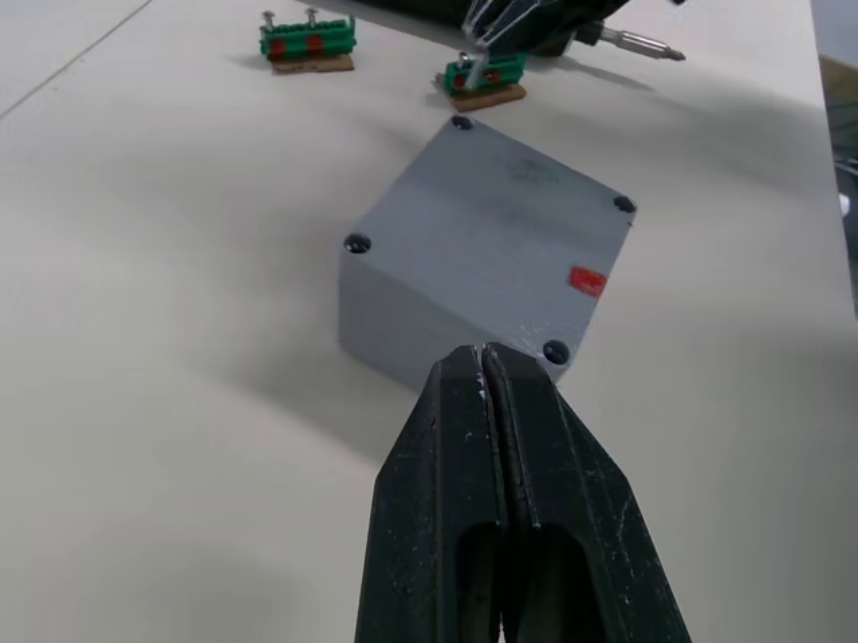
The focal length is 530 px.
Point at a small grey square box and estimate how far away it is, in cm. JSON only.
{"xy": [489, 244], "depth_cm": 15.6}
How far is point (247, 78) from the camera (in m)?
0.258
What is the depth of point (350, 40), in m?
0.270
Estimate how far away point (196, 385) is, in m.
0.172
